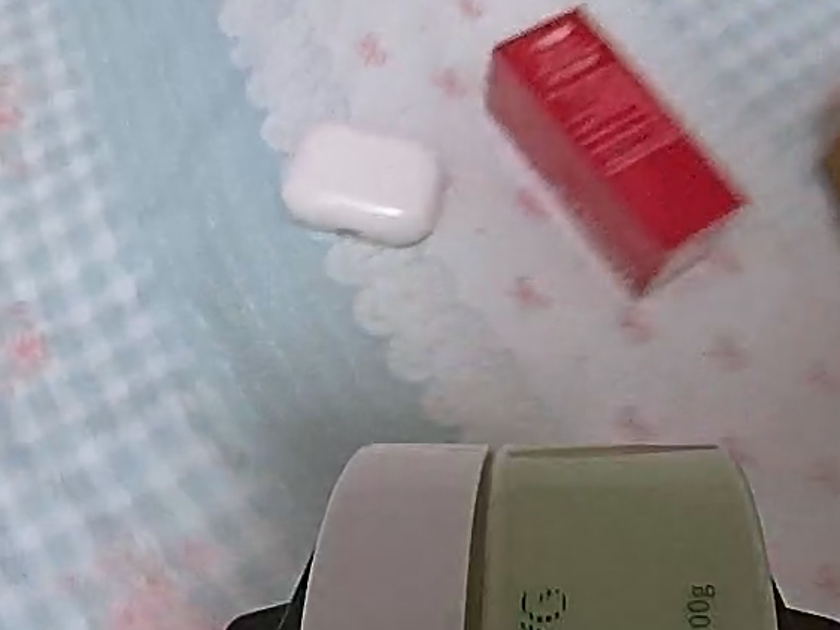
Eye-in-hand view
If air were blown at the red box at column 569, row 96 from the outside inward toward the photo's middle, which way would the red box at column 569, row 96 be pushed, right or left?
left
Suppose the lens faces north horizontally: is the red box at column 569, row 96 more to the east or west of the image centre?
east
